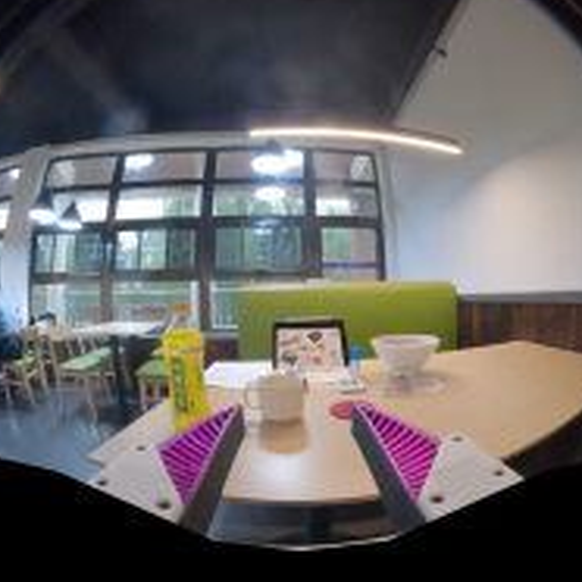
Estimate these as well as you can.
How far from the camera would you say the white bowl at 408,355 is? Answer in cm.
Around 64.2 centimetres.
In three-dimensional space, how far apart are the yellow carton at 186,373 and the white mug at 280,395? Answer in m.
Around 0.162 metres.
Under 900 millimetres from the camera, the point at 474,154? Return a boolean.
False
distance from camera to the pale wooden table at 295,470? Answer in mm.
Around 296 millimetres.
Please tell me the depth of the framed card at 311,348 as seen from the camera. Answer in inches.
Around 35.4 inches.
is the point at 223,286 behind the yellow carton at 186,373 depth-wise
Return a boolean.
True
